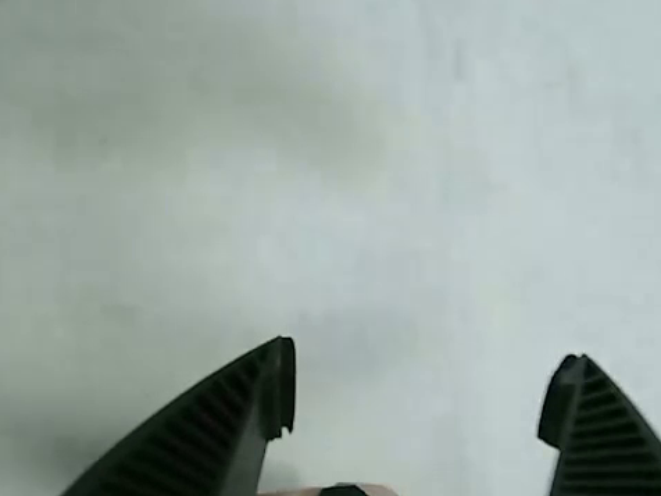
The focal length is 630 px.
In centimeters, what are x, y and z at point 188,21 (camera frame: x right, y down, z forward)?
(-3.7, -5.8, 16.5)

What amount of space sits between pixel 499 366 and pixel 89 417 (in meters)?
0.160

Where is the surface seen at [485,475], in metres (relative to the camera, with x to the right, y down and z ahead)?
(0.061, 0.090, 0.249)

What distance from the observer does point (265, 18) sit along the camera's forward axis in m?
0.163

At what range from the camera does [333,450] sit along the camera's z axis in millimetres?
248

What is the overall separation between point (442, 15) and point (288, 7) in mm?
38

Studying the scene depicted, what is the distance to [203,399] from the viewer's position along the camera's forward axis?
4.25 inches

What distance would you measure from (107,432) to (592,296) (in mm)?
190

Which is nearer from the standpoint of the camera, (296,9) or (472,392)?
(296,9)

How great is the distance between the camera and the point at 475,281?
0.670 ft

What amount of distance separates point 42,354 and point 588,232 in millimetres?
195

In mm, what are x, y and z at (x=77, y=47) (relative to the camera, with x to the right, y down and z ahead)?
(-68, -53, 170)

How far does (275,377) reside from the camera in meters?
0.122

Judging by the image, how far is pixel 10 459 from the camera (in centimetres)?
26.4

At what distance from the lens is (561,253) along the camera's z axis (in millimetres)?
197

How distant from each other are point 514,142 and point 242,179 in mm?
79

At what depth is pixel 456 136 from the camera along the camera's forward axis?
178 mm

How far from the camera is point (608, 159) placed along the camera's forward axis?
178 mm

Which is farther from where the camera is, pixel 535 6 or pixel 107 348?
pixel 107 348
